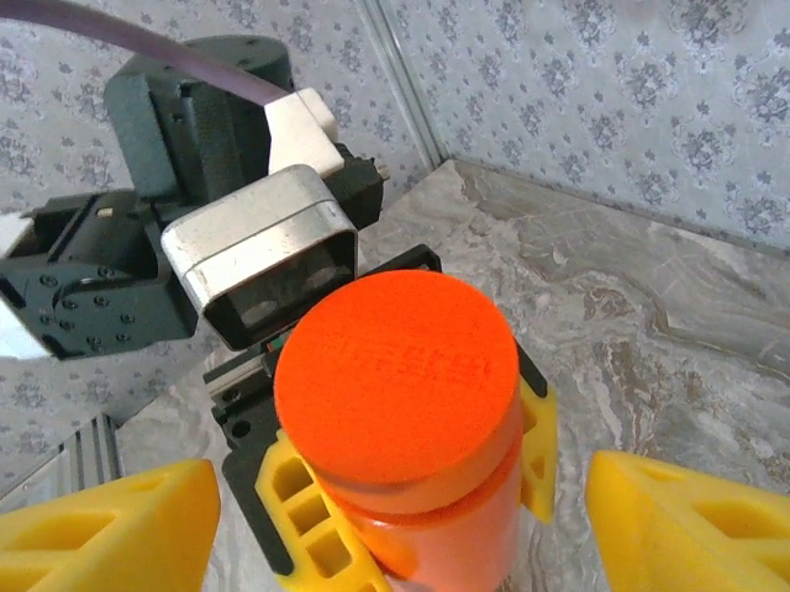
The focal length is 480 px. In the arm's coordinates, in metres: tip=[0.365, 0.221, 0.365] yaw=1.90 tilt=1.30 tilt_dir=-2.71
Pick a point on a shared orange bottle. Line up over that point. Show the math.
Shared orange bottle: at (396, 379)
Spot straight below the gripper: (402, 478)
Error right in the image: about 0.006 m
Error up in the image: about 0.011 m
Image right, in the arm's axes = (cos(yaw), sin(yaw)) = (cos(1.90), sin(1.90)) = (-0.323, 0.946)
Image up, in the arm's axes = (-sin(yaw), cos(yaw)) = (-0.946, -0.323)
Move = error right * image right + error up * image up = 0.006 * (-0.323, 0.946) + 0.011 * (-0.946, -0.323) = (-0.012, 0.002) m
Target = tip + move = (0.365, 0.221) + (-0.012, 0.002) = (0.353, 0.223) m
Distance to move = sqrt((-0.012)^2 + 0.002^2) = 0.012 m
Lined up already (within 0.02 m)? 0.012 < 0.02, so yes
